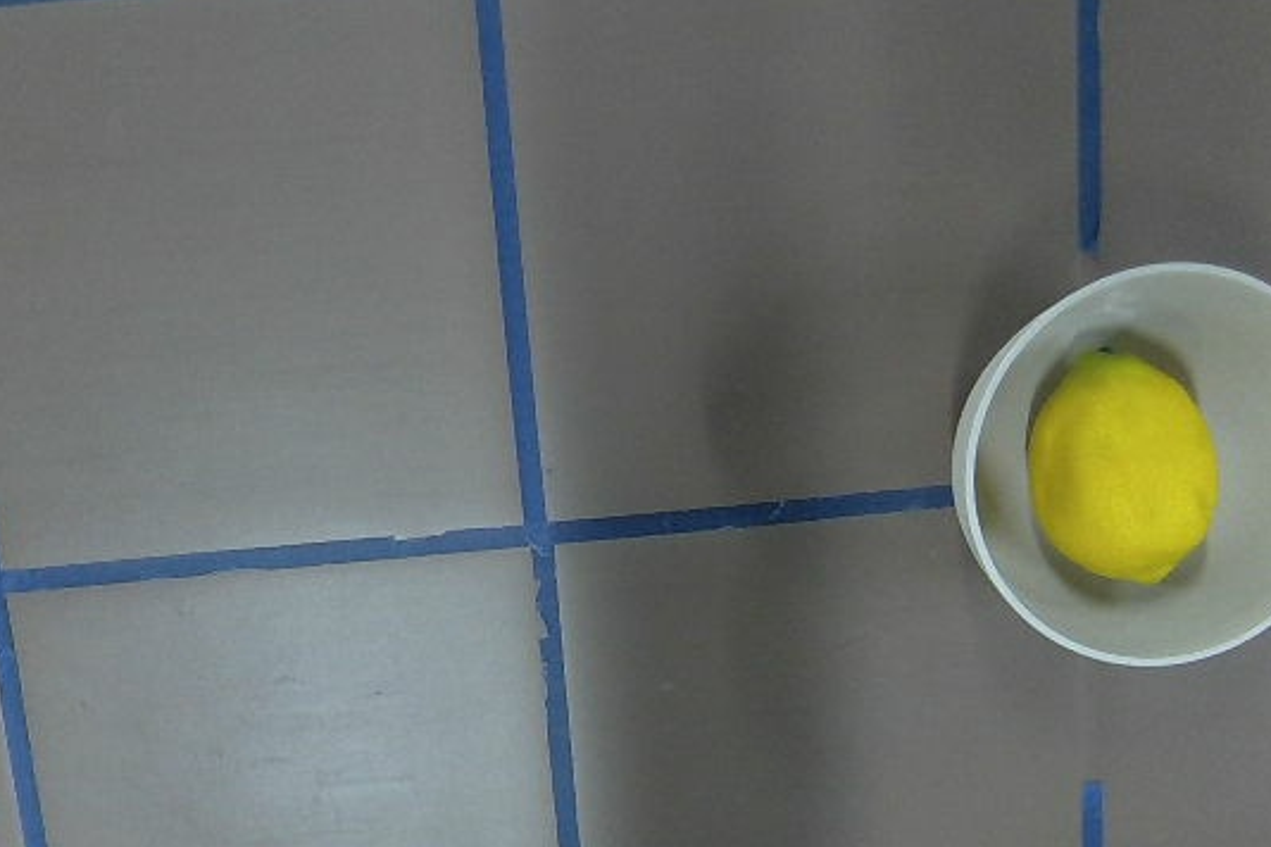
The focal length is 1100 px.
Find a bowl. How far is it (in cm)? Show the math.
Position in the image: (1217, 329)
Opposite edges: (1136, 267), (1136, 664)
Size in pixels = 664 - 267 = 397 px
Actual size ≈ 14.9 cm
Distance = focal length · actual size / size in pixels = 1100 · 14.9 / 397 = 41.3 cm
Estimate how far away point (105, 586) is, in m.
0.48
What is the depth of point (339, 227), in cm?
45.8
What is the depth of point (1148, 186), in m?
0.46
